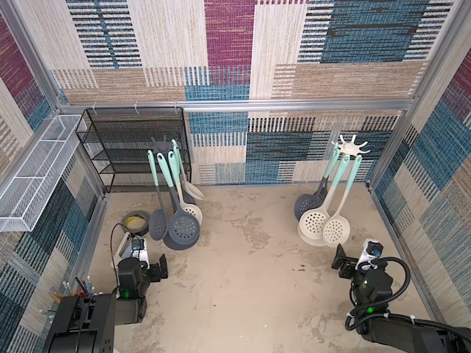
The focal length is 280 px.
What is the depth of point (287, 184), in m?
1.272
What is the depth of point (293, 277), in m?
0.965
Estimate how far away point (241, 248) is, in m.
1.038
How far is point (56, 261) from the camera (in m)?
0.939
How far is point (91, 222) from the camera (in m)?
1.182
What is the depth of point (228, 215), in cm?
113.7
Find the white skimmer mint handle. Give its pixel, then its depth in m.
(194, 191), 1.065 m
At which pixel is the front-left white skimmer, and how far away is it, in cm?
(191, 212), 95.5 cm
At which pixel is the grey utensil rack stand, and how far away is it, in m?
(162, 147), 0.762 m
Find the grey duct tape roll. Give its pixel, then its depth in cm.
(141, 233), 106.9 cm
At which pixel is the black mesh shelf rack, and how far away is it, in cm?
(118, 139), 108.2 cm
